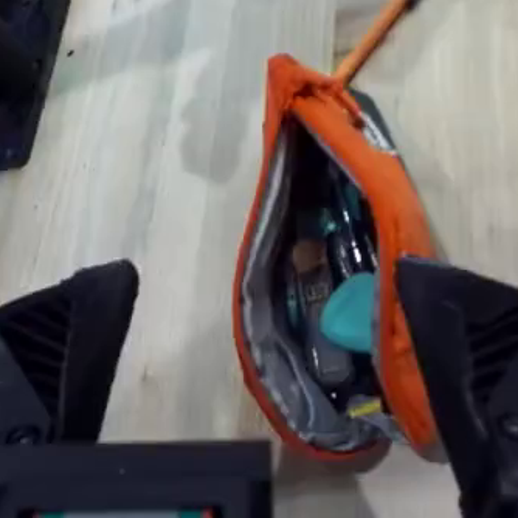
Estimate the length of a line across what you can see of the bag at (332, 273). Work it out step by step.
True size ≈ 19.8 cm
Edge pixels: (327, 77), (337, 458)
Size in pixels = sqrt((337 - 327)^2 + (458 - 77)^2) = 381 px
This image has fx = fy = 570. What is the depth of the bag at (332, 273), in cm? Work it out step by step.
Depth = focal length * true size / size in pixels = 570 * 19.8 / 381 = 29.6 cm
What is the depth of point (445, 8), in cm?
38.4
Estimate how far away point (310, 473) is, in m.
0.317
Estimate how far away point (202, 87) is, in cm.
45.6
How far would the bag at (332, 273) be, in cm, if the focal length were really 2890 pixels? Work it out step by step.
Depth = focal length * true size / size in pixels = 2890 * 19.8 / 381 = 150.2 cm
